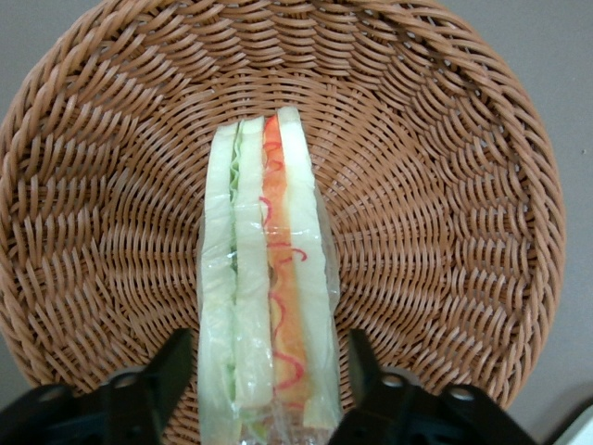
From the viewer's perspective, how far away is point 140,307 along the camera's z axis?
229mm

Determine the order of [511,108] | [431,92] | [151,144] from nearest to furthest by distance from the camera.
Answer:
[511,108] < [431,92] < [151,144]

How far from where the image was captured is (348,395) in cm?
23.6

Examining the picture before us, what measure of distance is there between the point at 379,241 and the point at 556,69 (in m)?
0.15

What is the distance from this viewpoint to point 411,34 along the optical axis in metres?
0.17

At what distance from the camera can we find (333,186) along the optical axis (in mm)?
213

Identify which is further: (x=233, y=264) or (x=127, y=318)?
(x=127, y=318)

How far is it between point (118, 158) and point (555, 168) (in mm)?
234

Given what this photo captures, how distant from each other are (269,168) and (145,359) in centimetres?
16.2

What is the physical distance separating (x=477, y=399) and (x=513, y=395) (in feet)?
0.39

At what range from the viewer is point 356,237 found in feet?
0.71

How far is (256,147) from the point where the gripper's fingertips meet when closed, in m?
0.09

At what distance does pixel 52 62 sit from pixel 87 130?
0.04m

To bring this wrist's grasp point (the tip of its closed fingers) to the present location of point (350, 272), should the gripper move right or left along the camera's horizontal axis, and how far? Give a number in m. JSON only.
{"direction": "right", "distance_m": 0.044}

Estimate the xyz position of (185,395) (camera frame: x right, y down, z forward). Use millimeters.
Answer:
(-76, 112, 238)

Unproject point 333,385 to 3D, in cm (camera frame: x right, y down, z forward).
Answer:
(1.2, 5.4, 12.2)

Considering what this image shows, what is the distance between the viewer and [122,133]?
8.08 inches

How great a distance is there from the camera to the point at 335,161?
8.28 inches

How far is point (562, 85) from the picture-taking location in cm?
21.8

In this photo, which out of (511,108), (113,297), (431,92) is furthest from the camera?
(113,297)

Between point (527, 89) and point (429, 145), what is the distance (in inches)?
2.95

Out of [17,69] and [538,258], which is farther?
[17,69]

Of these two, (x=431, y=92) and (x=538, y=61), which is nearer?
(x=431, y=92)

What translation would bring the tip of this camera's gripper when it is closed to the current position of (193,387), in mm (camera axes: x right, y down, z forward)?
(-60, 57, 80)

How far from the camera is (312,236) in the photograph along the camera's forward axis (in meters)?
0.14

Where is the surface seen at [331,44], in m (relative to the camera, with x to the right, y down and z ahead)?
(0.017, -0.094, 0.184)

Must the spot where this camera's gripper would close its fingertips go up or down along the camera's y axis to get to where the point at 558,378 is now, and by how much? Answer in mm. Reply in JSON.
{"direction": "down", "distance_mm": 55}
